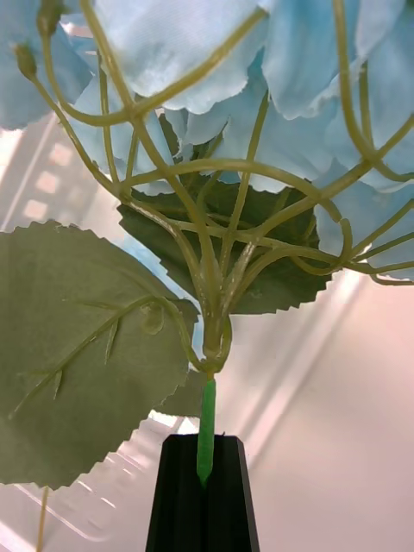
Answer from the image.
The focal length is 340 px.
Which has the lower depth value, point (21, 193) or point (80, 549)? point (80, 549)
Please report the distance between the lens and point (345, 377). I need it in inches. Just the number. 11.9
Need depth of point (294, 445) from the camera. I need it in inches. Just the number. 12.2
